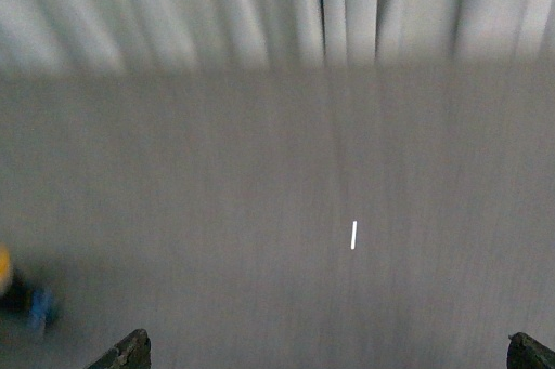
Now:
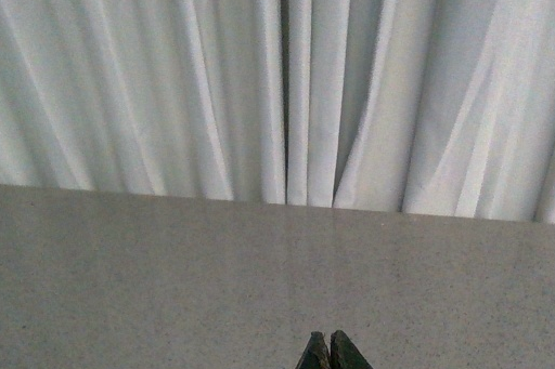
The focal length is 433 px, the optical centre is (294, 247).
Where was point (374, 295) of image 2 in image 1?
[426, 131]
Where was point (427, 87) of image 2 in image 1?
out of view
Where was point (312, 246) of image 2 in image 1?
[357, 90]
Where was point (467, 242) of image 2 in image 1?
[532, 69]
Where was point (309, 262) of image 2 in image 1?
[354, 106]
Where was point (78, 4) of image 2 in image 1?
out of view
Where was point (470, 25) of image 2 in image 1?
out of view
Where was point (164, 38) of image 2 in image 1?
out of view
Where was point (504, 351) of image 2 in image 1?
out of view
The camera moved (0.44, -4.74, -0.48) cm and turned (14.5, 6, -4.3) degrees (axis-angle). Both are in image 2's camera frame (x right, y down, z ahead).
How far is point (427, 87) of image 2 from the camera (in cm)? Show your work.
In image 1: out of view, so can't triangulate
Estimated depth ≈ 52.4 cm
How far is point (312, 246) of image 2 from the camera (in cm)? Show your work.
In image 1: (357, 90)
Lens distortion: small
Corrected for the turn = (357, 90) rotated by (-14.5, -6, 4.3) degrees = (316, 210)
Shift in y = 210 − 246 = -36 px
Pixels from centre = 210 − 247 = -37 px
Depth = (focal length × move down − pixels from centre × move ahead) / shift = (433 × (-4.74) − (-37) × (-0.48)) / (-36) = (-2052.42 − 17.76) / (-36) = -2070.18 / (-36) = 57.5 cm
